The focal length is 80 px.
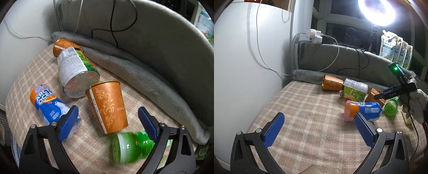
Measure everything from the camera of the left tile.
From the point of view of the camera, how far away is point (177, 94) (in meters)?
0.146

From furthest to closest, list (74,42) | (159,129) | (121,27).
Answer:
(74,42) > (121,27) > (159,129)

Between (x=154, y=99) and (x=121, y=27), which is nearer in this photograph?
(x=121, y=27)

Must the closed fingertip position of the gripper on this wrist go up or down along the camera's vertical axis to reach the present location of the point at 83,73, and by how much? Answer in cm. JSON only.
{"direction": "up", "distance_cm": 5.5}

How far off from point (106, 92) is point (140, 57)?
126 millimetres

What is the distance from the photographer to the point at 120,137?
0.357 ft

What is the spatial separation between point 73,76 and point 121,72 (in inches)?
4.62

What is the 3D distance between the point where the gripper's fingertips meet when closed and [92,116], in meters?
0.065

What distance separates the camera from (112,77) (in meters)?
0.223

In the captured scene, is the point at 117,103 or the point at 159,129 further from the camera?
the point at 117,103

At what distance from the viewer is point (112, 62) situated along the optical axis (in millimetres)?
199

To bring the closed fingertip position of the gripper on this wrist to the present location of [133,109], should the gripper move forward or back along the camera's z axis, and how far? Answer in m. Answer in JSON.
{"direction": "forward", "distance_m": 0.054}

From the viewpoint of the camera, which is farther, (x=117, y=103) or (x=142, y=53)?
(x=142, y=53)

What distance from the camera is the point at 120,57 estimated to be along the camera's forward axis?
0.651ft

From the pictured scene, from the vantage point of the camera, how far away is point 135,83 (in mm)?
189

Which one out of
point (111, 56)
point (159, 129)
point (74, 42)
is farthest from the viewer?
point (74, 42)

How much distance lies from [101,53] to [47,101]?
180mm

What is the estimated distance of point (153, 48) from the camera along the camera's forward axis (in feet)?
0.471

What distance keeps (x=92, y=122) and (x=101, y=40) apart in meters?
0.226

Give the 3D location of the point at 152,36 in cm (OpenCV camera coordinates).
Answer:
(9.0, -9.6, 12.4)

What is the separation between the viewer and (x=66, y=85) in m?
0.129

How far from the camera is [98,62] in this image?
9.04 inches

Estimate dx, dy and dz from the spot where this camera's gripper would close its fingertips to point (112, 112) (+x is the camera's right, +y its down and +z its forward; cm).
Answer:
(0.6, 0.6, -0.6)

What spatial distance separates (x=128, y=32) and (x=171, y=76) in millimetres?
143

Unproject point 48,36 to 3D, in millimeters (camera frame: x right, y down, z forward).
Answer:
(-326, -266, 308)

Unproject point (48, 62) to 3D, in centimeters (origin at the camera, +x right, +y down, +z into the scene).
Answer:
(-22.4, -8.5, 24.8)
